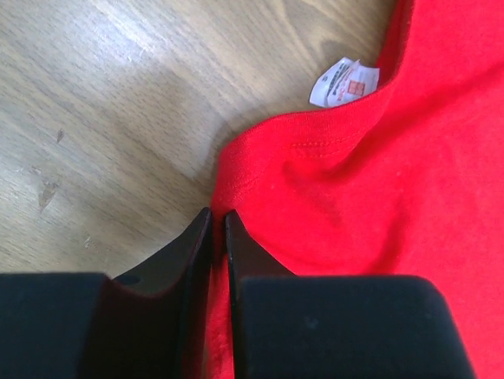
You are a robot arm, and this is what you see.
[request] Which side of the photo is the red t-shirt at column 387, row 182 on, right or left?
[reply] Right.
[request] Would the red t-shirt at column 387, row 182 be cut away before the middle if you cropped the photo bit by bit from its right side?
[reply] Yes.
